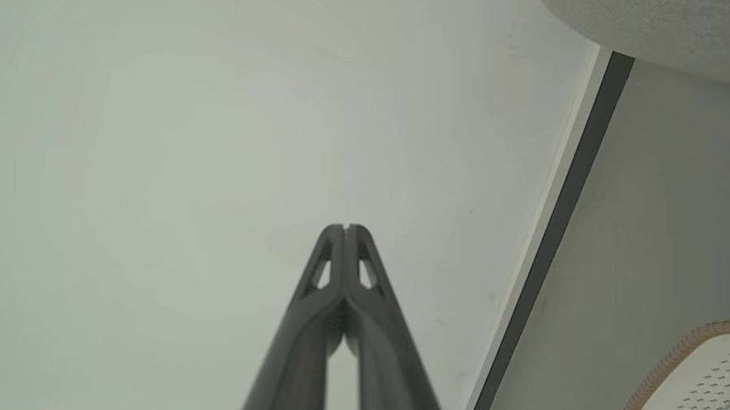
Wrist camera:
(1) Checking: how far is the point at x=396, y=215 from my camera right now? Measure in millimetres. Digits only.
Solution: 706
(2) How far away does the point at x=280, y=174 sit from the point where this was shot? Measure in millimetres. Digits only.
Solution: 652
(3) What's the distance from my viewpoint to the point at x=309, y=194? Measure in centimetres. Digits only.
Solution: 67.3
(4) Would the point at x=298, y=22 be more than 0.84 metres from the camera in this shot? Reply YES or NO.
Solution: NO
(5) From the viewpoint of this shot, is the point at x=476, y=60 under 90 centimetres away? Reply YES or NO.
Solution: YES
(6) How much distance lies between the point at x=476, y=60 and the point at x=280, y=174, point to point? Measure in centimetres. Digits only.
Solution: 35.4
